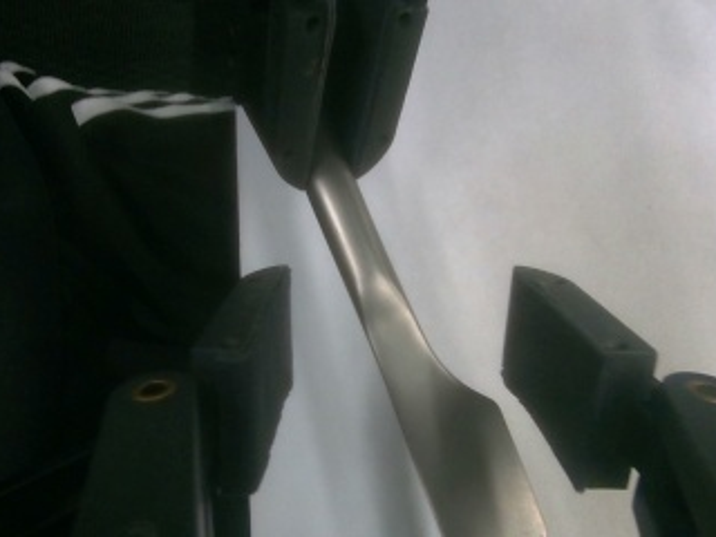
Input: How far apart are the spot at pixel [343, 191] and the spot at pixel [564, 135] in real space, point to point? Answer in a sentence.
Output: distance from the spot at pixel [343, 191] to the spot at pixel [564, 135] is roughly 10.8 cm
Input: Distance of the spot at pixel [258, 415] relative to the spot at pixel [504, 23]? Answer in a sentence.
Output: The spot at pixel [504, 23] and the spot at pixel [258, 415] are 17.8 cm apart.
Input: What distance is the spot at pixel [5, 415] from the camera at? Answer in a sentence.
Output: Looking through the camera, the spot at pixel [5, 415] is about 16.0 cm away.
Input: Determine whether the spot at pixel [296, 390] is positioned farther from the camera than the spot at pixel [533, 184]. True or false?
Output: False.
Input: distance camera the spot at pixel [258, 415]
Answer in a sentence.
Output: The spot at pixel [258, 415] sits 7.4 cm from the camera.
